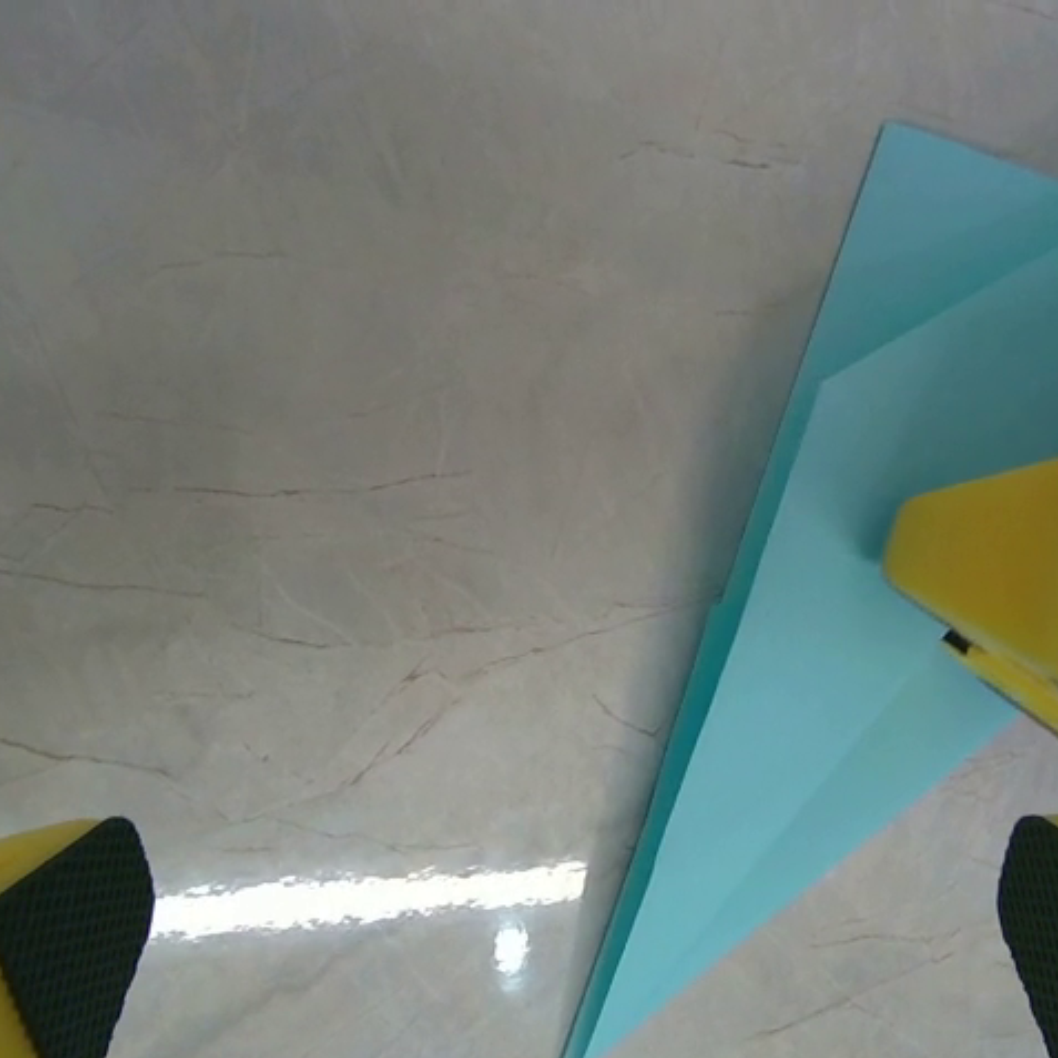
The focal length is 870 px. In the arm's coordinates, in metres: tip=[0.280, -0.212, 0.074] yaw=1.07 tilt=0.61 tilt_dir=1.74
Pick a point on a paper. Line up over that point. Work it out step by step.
Paper: pixel (863, 664)
Going straight down, the gripper lands at: (403, 723)
Gap right in the image: about 0.084 m
Gap up in the image: about 0.004 m
Image right, in the arm's axes = (cos(yaw), sin(yaw)) = (cos(1.07), sin(1.07)) = (0.480, 0.877)
Image up, in the arm's axes = (-sin(yaw), cos(yaw)) = (-0.877, 0.480)
Move = gap right * image right + gap up * image up = 0.084 * (0.480, 0.877) + 0.004 * (-0.877, 0.480) = (0.037, 0.076) m
New position = tip + move = (0.280, -0.212) + (0.037, 0.076) = (0.317, -0.136) m
Distance to move = sqrt(0.037^2 + 0.076^2) = 0.085 m
Lined up before the move (within 0.02 m)? 0.085 >= 0.02, so no
